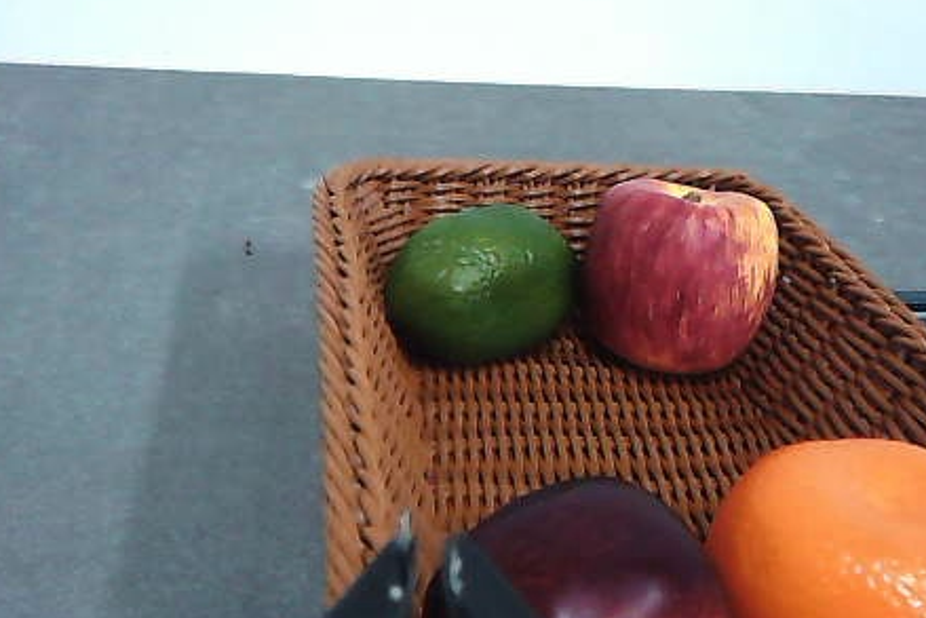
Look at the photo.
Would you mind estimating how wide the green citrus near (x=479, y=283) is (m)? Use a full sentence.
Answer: A grasp on the green citrus near (x=479, y=283) requires a jaw opening of about 0.072 m.
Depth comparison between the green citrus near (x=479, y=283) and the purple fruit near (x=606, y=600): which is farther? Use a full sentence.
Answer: As for the green citrus near (x=479, y=283) and the purple fruit near (x=606, y=600), the farther away is the green citrus.
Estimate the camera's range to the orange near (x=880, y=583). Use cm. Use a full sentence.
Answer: The z-distance from the camera to the orange near (x=880, y=583) is 21.0 cm.
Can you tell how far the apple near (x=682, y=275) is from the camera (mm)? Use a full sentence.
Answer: The camera sees the apple near (x=682, y=275) at a depth of 336 mm.
